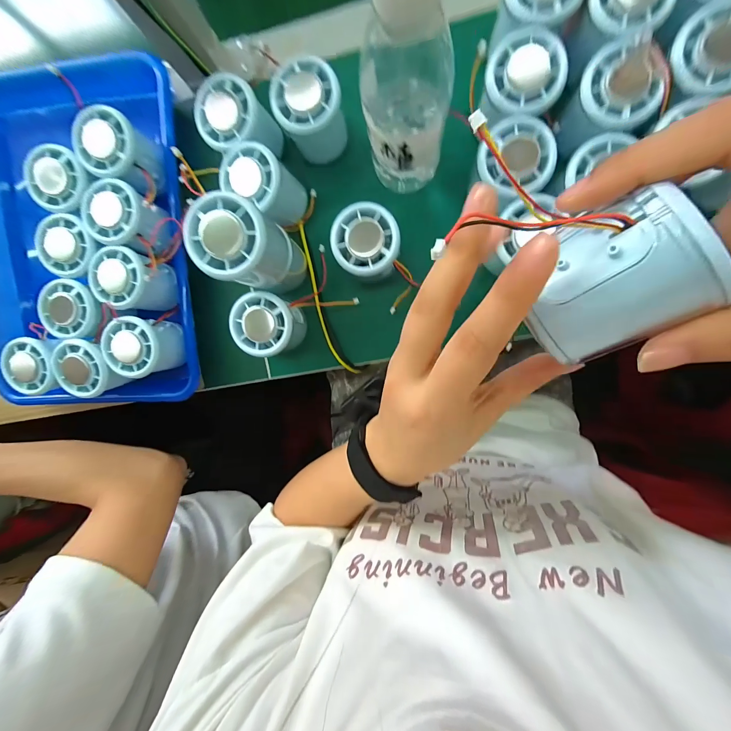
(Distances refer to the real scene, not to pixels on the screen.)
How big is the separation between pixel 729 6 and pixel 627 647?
1.356 ft

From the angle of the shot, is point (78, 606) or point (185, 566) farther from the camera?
point (185, 566)

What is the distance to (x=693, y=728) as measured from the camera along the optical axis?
0.424ft

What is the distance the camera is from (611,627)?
0.547 ft

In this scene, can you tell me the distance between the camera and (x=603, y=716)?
0.454ft

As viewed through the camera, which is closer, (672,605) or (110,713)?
(672,605)

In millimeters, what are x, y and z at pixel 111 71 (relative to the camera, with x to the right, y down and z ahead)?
(-273, -315, 333)

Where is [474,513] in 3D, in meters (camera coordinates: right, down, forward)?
(0.099, 0.133, 0.280)

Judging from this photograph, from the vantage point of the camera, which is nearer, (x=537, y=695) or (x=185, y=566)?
(x=537, y=695)

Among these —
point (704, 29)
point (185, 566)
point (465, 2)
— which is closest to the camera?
point (704, 29)

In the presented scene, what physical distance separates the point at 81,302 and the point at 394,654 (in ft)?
1.223

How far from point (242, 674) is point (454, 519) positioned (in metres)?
0.184

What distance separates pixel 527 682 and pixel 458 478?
0.594 feet

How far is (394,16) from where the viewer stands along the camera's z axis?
149 mm

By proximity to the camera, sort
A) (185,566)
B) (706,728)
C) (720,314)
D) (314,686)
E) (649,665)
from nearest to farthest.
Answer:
(720,314), (706,728), (649,665), (314,686), (185,566)

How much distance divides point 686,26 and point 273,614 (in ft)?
1.690

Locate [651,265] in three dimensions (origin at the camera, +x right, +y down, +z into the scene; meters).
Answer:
(0.095, -0.033, 0.103)

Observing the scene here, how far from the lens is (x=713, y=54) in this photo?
0.218 m

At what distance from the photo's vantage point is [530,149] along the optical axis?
0.771ft

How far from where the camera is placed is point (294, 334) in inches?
11.04

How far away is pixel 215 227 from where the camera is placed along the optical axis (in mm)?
206

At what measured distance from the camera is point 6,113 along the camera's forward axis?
1.123ft

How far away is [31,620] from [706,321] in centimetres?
41.5
